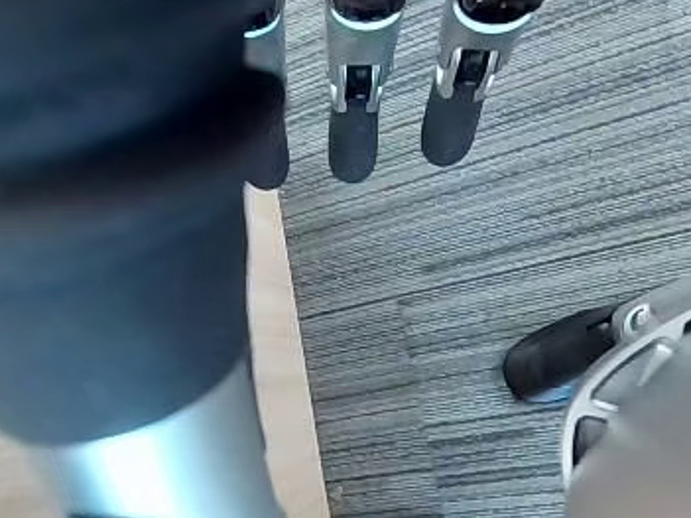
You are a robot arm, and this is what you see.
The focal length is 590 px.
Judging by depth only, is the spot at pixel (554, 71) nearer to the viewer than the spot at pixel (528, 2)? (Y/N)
N.

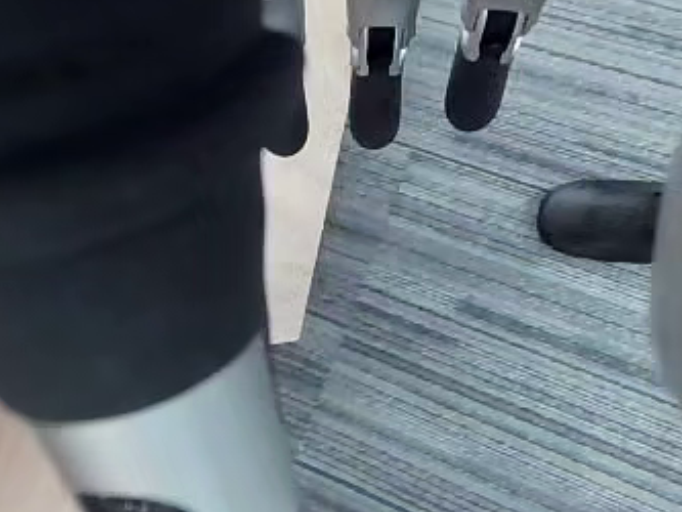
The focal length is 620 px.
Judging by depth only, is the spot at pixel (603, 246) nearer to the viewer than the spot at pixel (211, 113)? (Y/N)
N.

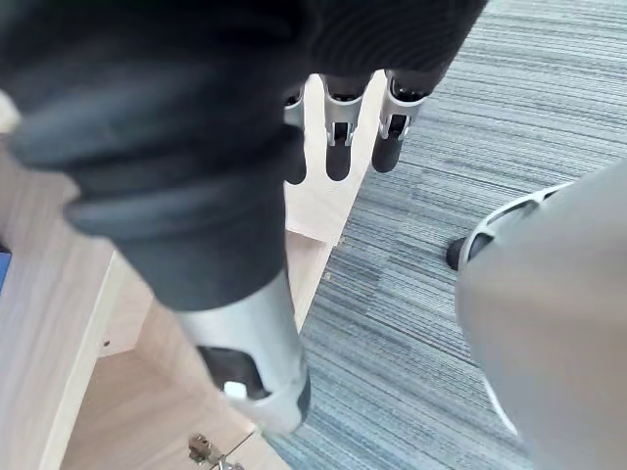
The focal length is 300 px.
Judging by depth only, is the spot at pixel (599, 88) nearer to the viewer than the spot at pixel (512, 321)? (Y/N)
N.

